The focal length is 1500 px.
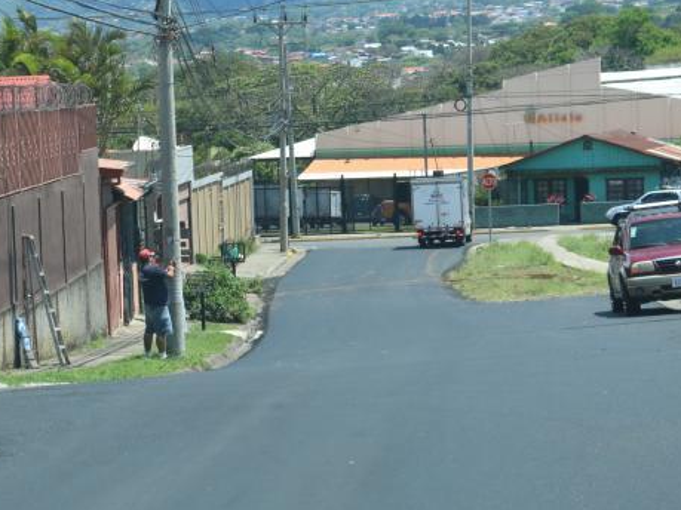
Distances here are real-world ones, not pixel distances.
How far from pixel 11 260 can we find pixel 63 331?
386 cm

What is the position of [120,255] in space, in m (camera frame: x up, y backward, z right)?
(-0.02, -38.49, -5.66)

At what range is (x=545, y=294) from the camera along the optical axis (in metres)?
39.8

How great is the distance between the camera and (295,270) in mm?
55671

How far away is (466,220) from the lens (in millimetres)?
64239

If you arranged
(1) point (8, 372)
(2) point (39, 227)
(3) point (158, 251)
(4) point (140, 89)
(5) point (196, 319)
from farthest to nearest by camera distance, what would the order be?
(4) point (140, 89)
(3) point (158, 251)
(5) point (196, 319)
(2) point (39, 227)
(1) point (8, 372)

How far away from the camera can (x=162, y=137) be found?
25.2m

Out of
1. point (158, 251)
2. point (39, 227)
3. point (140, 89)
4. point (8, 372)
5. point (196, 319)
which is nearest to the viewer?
point (8, 372)

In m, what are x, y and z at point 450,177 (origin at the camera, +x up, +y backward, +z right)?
(3.28, -63.15, 4.63)

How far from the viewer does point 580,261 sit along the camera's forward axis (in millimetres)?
50522

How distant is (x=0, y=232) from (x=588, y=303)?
15.6 m

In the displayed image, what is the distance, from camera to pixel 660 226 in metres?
28.9

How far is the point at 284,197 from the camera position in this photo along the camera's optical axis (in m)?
65.1

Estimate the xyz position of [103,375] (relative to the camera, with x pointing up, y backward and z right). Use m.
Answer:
(-1.76, -21.74, -3.46)

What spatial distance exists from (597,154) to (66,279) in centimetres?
5279

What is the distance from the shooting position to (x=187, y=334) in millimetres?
30939

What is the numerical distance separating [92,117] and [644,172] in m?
47.6

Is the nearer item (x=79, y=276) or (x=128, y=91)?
(x=79, y=276)

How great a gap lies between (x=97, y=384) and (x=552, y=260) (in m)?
32.0

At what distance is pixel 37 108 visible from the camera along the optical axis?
28214 mm

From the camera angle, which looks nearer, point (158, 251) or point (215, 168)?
point (158, 251)

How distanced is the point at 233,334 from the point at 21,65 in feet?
77.0

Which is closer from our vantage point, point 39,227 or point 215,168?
point 39,227
